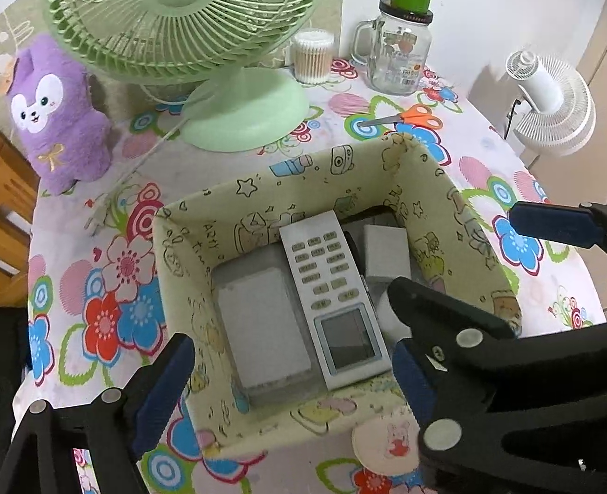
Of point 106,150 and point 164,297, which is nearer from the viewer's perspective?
point 164,297

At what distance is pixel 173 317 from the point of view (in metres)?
0.14

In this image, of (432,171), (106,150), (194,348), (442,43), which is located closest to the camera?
(194,348)

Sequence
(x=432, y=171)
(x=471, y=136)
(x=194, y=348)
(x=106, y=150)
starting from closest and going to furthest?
(x=194, y=348) < (x=432, y=171) < (x=106, y=150) < (x=471, y=136)

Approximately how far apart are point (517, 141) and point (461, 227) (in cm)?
68.3

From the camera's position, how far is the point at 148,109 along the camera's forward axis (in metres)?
0.36

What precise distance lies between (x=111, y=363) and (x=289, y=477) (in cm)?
19.0

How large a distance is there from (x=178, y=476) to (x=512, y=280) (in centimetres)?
37.5

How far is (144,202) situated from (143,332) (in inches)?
5.74

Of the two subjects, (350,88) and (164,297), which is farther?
(350,88)

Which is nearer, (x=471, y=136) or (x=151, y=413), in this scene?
(x=151, y=413)

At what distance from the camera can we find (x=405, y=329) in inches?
7.95

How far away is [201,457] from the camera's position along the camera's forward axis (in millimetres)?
178

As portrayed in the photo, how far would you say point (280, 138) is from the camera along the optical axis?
32.0 centimetres

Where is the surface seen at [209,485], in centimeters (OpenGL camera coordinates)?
(-7.6, -19.7, -16.7)

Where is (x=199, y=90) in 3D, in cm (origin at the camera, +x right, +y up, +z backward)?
(-14.0, 21.9, -33.4)

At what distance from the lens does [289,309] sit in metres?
0.20

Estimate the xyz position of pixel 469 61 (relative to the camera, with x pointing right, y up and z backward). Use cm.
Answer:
(41.6, 46.4, -51.2)

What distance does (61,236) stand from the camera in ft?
0.88

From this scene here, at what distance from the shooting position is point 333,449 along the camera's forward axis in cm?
18.5

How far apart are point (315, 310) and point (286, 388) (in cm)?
6.0

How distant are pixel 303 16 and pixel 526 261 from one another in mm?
333

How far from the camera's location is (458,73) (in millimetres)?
542
